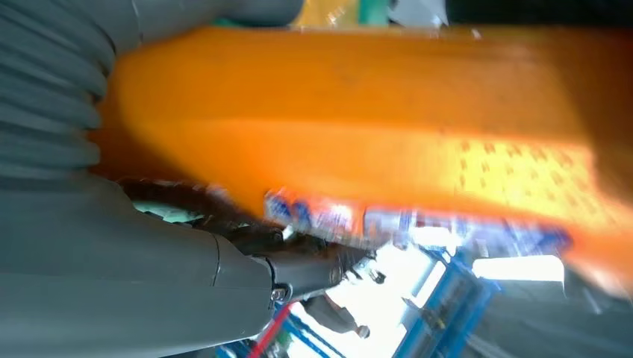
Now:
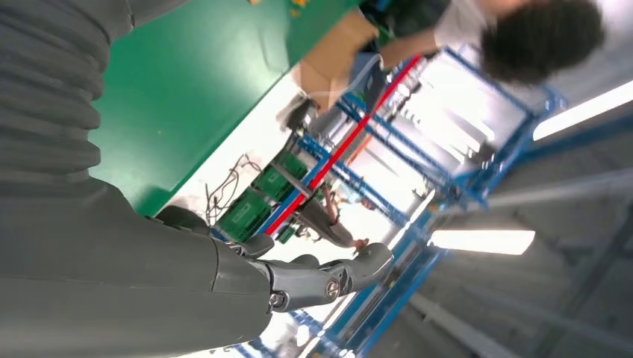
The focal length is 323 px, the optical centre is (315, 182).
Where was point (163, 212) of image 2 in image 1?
hidden
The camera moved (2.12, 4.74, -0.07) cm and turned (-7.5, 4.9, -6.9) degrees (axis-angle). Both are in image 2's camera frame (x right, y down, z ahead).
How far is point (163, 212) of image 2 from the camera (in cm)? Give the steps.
Match in image 1: hidden, so can't triangulate
Depth by eye ≈ 90.5 cm
